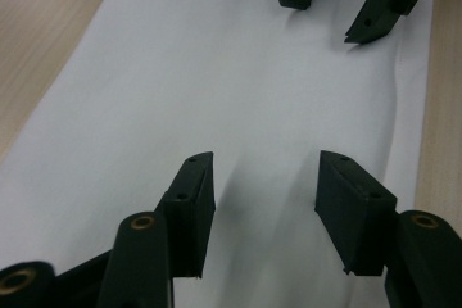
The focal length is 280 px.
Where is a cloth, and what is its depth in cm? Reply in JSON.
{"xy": [230, 96], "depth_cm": 14.2}
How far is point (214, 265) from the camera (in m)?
0.10
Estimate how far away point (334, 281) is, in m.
0.09
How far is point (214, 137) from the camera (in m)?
0.12
